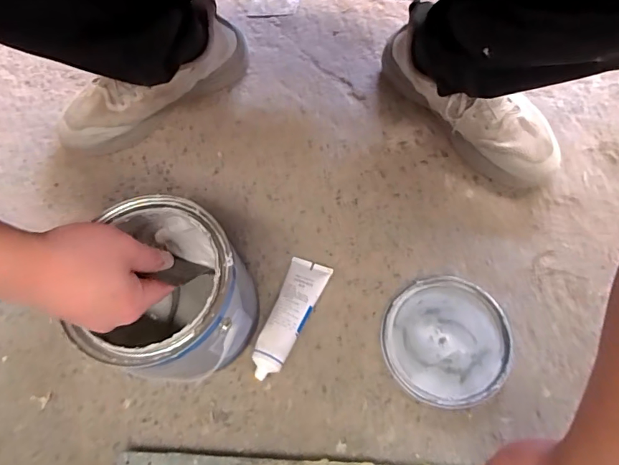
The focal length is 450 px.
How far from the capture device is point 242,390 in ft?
1.694

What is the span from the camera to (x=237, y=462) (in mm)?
477

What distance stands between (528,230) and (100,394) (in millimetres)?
552

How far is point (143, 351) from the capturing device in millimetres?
382

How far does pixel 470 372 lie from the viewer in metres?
0.502

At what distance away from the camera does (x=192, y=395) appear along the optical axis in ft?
1.696

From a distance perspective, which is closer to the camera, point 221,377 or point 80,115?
point 221,377

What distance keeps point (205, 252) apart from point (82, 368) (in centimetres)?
23.6

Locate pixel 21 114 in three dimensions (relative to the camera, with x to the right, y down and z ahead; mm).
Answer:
(-433, -179, 672)

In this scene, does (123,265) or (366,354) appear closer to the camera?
(123,265)

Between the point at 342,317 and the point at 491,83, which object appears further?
the point at 342,317

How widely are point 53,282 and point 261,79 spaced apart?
0.460m

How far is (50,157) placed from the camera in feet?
2.095

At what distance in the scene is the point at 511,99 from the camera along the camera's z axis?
55.2 centimetres

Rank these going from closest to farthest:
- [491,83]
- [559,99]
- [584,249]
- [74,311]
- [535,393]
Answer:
[74,311], [491,83], [535,393], [584,249], [559,99]

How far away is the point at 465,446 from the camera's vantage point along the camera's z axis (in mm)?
485

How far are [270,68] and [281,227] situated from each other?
0.848 ft

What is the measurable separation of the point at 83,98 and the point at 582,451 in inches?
26.09

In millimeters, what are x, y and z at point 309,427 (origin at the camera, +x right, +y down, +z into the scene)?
(0, 211, 498)

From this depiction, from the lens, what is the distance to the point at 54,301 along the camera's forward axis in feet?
1.016

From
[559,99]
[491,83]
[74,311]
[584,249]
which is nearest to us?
[74,311]

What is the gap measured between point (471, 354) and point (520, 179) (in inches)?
9.04

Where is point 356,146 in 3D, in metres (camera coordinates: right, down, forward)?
(0.066, -0.121, 0.618)
